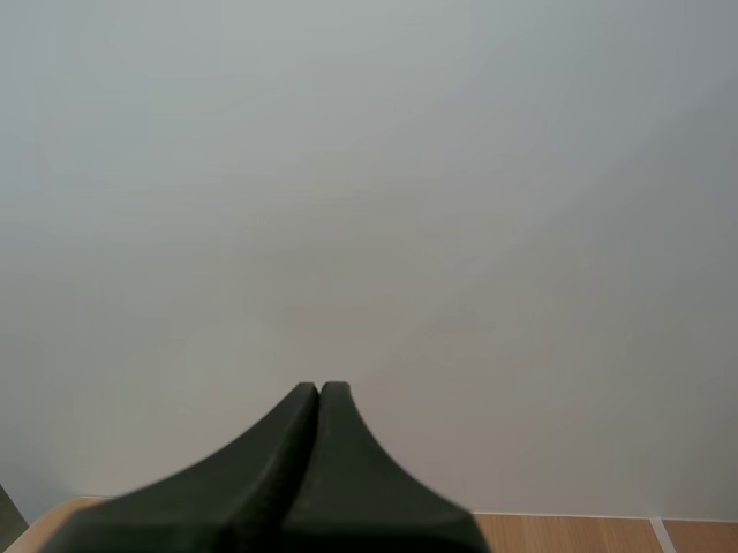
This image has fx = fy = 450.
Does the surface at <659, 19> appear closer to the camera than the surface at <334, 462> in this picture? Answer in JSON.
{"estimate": false}
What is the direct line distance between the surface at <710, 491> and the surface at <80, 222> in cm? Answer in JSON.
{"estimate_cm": 71.7}
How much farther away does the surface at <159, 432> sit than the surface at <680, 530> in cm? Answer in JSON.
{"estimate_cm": 11.3}
